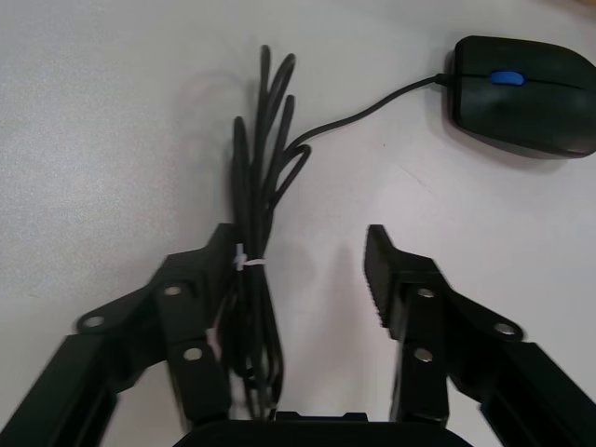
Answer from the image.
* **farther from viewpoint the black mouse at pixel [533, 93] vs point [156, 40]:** The black mouse at pixel [533, 93]
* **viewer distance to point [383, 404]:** 19.0 cm
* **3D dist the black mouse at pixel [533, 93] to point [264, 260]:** 16.0 cm
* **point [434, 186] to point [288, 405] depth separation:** 3.4 cm
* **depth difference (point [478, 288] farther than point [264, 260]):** 3.1 cm
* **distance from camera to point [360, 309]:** 19.2 cm
